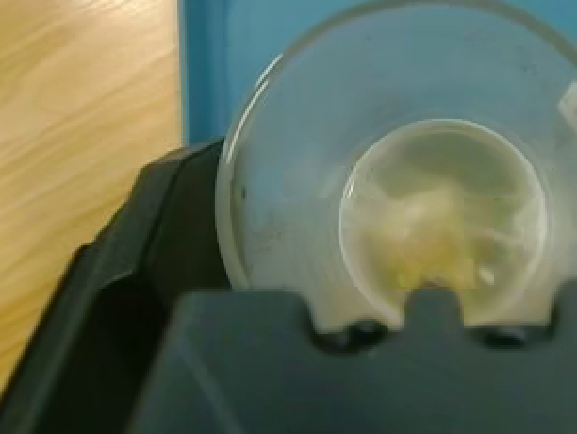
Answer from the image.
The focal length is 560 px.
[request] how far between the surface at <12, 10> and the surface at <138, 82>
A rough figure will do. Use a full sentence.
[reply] The Euclidean distance from the surface at <12, 10> to the surface at <138, 82> measures 59 millimeters.
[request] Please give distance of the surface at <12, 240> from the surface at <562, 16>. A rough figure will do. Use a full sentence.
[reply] The estimated distance from the surface at <562, 16> to the surface at <12, 240> is 200 millimeters.
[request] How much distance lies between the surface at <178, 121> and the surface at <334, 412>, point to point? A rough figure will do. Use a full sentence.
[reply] Measured point to point, the surface at <178, 121> and the surface at <334, 412> are 166 millimeters apart.
